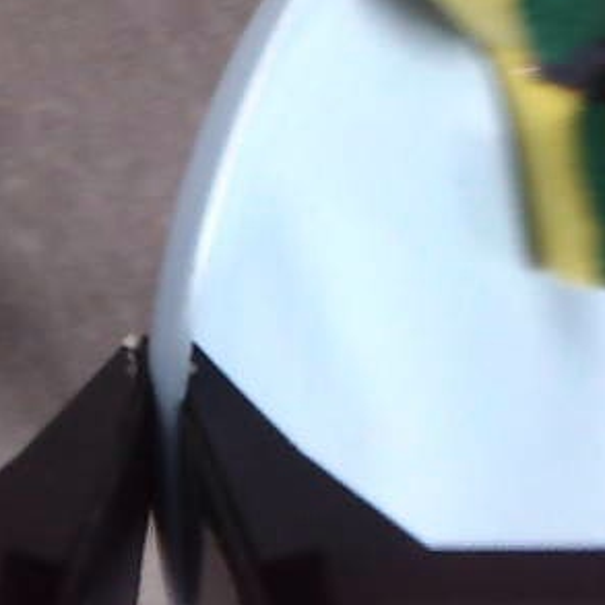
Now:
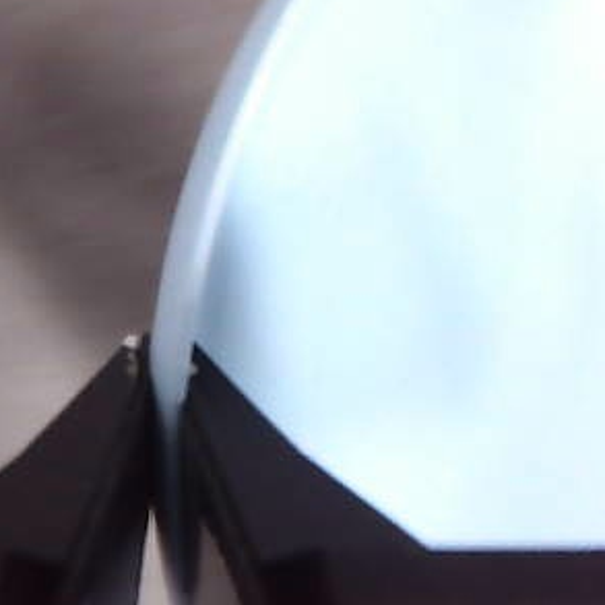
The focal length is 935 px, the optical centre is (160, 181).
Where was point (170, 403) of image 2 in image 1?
on the gripper
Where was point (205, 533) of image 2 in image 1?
on the gripper
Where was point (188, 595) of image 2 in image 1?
on the gripper
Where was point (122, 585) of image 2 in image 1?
on the gripper
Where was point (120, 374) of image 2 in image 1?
on the gripper
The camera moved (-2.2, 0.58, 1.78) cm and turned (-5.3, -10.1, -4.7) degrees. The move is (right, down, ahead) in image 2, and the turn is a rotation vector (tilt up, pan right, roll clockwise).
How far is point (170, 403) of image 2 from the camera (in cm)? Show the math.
Same point in image 1: it moves with the camera, so can't triangulate
Depth by eye ≈ 11.3 cm
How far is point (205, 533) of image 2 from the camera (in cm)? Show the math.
Same point in image 1: it moves with the camera, so can't triangulate
Depth by eye ≈ 9.6 cm
